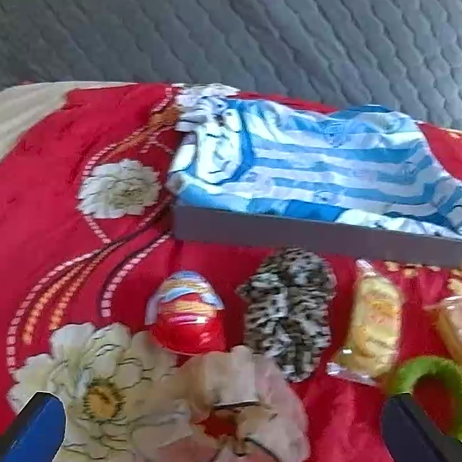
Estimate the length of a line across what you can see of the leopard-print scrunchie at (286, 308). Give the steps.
Physical span ≈ 6.4 cm
Edge pixels: (244, 311), (329, 319)
Span in pixels = √((329 − 244)² + (319 − 311)²) = 85 px
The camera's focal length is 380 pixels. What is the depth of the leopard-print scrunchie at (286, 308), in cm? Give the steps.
Distance from the camera = focal length × physical span ÷ span in pixels = 380 × 6.4 ÷ 85 = 28.6 cm
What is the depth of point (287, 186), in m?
0.410
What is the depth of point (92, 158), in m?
0.437
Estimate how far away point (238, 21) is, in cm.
56.6
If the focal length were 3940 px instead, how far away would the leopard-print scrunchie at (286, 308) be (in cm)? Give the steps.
Distance from the camera = focal length × physical span ÷ span in pixels = 3940 × 6.4 ÷ 85 = 296.7 cm
